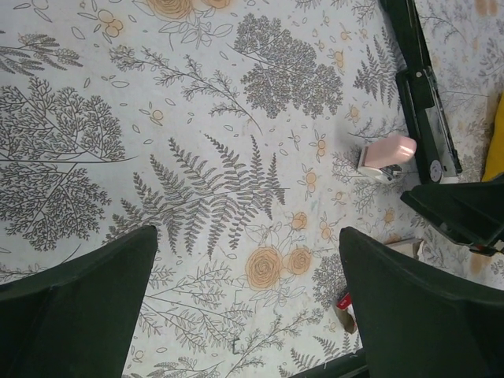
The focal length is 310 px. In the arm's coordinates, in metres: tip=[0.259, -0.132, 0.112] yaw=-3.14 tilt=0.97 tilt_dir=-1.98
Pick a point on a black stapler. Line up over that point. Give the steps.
Black stapler: at (436, 157)
Where the gripper would land: (180, 214)
Offset right in the picture ~ 0.322 m
Offset up in the picture ~ 0.060 m
Picture right, in the arm's axes = (cos(yaw), sin(yaw)) = (cos(-3.14), sin(-3.14)) = (-1.000, -0.002)
Picture up, in the arm's axes = (-sin(yaw), cos(yaw)) = (0.002, -1.000)
Move = offset right * picture right + offset up * picture up = 0.322 * (-1.000, -0.002) + 0.060 * (0.002, -1.000) = (-0.322, -0.061) m
Goal = tip + move = (0.259, -0.132) + (-0.322, -0.061) = (-0.063, -0.193) m
Length of the move = sqrt((-0.322)**2 + (-0.061)**2) = 0.328 m
Lined up to begin with (within 0.02 m)? 0.328 >= 0.02, so no
